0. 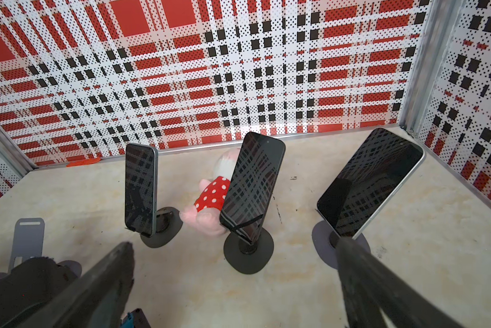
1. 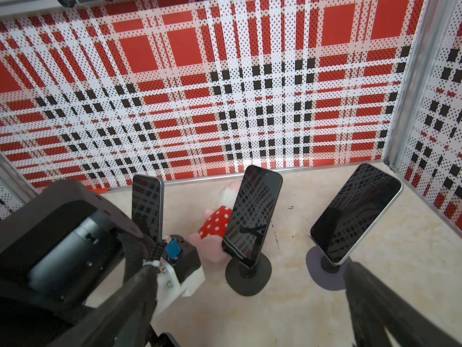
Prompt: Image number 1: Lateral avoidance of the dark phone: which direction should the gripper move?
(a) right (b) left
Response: (a) right

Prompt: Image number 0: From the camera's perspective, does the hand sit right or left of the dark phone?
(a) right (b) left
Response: (a) right

